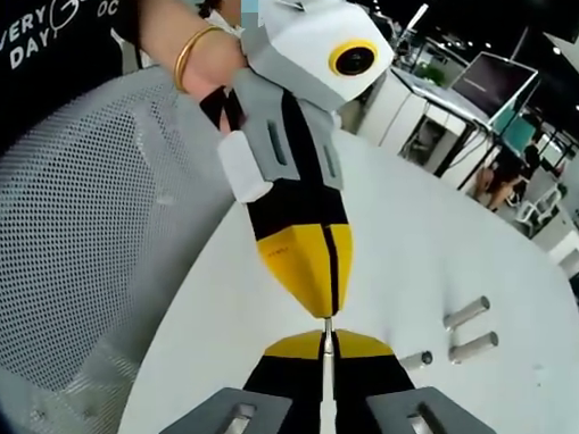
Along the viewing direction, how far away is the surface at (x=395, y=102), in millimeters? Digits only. 1661
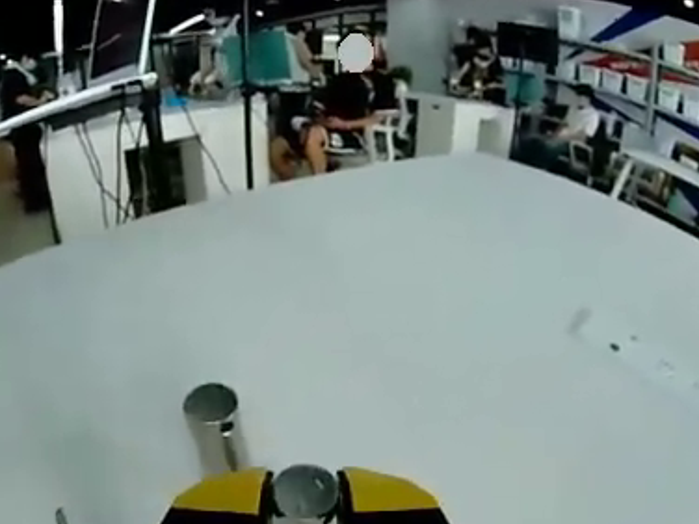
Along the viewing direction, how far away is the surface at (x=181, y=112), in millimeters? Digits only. 1724
